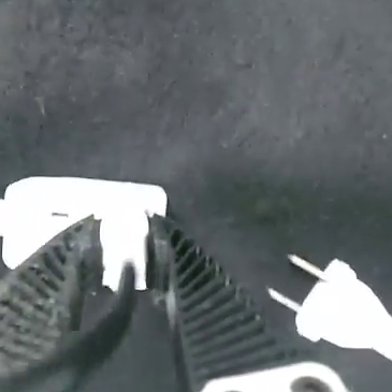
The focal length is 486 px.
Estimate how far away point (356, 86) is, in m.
0.146
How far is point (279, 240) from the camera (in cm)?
15.6
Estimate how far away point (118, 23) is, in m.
0.155
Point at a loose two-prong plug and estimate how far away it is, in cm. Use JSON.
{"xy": [348, 317], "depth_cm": 15.3}
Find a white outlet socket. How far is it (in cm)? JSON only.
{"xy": [42, 214], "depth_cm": 15.1}
